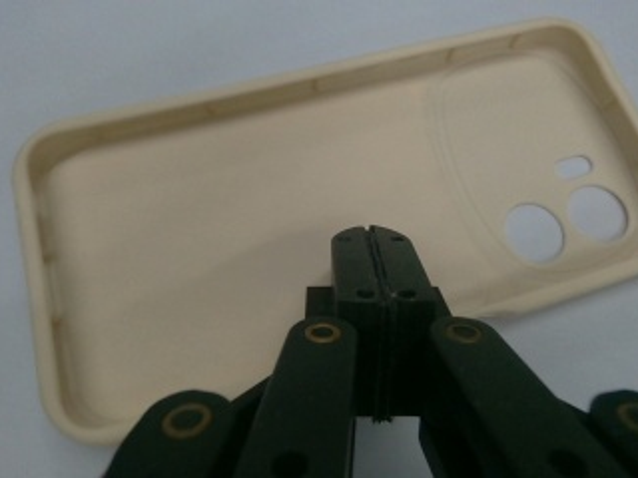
What's the distance from my viewpoint to the point at 619,90? Report lengths in cm. Number only. Answer: 13.3
The phone case located at 230,210 — depth? Report lengths in cm. Number only. Answer: 12.1
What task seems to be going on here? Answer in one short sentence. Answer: The gripper seems to be positioned over a phone case, perhaps to pick it up or move it.
Depth estimate for the point at 425,76, please. Report lengths in cm. Number only. Answer: 13.7
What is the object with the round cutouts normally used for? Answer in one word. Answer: Protection
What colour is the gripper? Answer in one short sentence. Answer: The gripper is black.
Does the point at 62,46 or the point at 174,311 sit farther from the camera? Answer: point at 62,46
